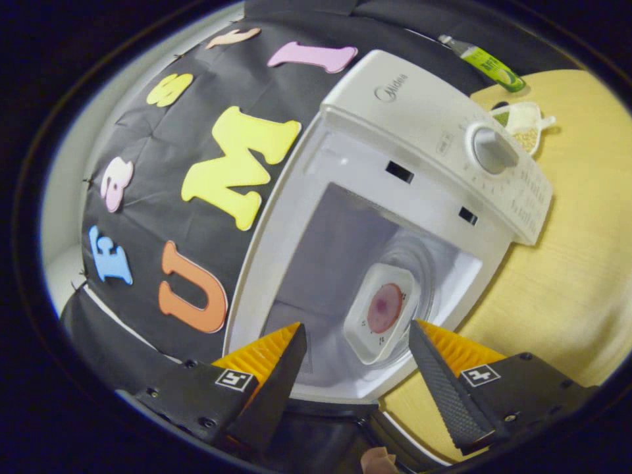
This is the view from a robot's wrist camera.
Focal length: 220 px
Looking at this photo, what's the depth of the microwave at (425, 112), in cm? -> 9.4
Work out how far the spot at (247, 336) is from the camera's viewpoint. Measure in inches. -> 6.4
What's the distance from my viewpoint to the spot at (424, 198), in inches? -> 5.3
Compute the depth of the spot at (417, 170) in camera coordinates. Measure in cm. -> 12.5
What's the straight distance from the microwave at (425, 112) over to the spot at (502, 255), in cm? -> 17.8
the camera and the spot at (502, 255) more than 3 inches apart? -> Yes
